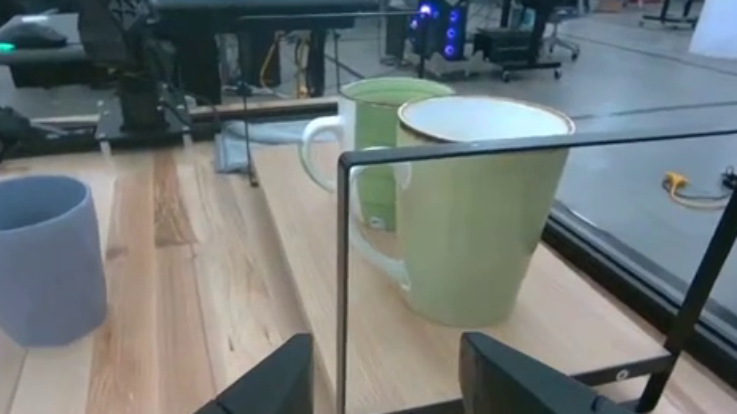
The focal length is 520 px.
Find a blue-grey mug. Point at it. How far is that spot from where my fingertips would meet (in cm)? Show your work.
Where the fingertips would meet: at (387, 350), depth ≈ 10.9 cm
Blue-grey mug: at (51, 249), depth ≈ 32.4 cm
Ahead = object depth - fingertip depth = 32.4 - 10.9 = 21.5 cm
Right of the fingertips ≈ -19.1 cm
Down from the fingertips ≈ -2.7 cm
Straight-line distance = √(ahead² + right² + down²) = √(21.5² + (-19.1)² + (-2.7)²) = 28.9 cm
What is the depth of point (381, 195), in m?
0.387
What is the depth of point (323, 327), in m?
0.314
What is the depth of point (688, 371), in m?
0.351
